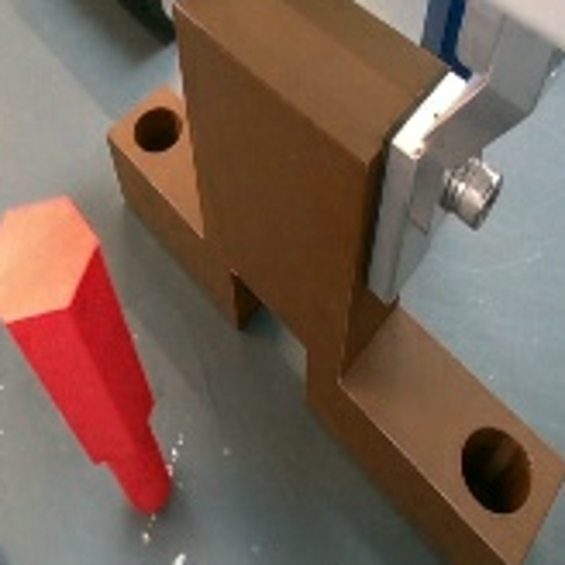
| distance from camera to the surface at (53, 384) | 0.111 m |
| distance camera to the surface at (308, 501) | 0.180 m |
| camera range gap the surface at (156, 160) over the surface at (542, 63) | 0.121 m |
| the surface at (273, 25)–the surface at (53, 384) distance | 0.079 m |
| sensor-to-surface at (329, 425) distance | 0.189 m |
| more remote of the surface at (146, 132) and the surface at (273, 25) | the surface at (146, 132) |
